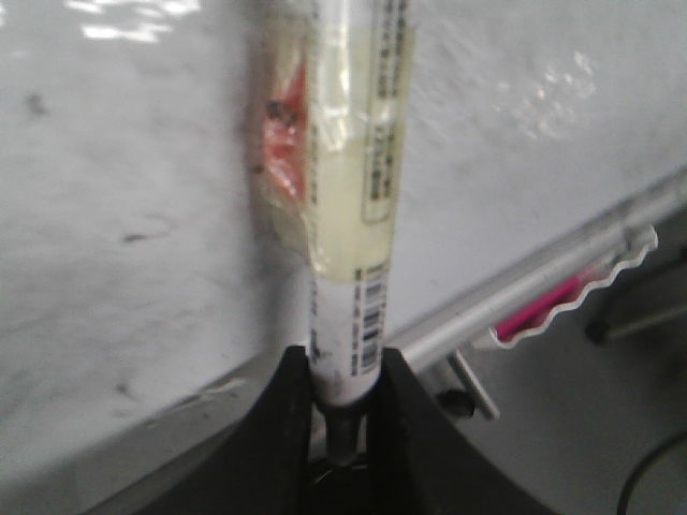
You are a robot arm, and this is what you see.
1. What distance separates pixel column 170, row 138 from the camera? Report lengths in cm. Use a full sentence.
The distance from the camera to pixel column 170, row 138 is 9.1 cm.
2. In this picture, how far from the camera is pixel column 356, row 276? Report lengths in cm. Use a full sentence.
Pixel column 356, row 276 sits 8.7 cm from the camera.
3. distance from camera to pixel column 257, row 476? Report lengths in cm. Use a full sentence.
From the viewpoint of this photo, pixel column 257, row 476 is 6.8 cm away.
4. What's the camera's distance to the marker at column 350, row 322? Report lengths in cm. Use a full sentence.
The depth of the marker at column 350, row 322 is 9.2 cm.
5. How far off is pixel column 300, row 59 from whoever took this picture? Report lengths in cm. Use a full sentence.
The distance from the camera to pixel column 300, row 59 is 8.8 cm.
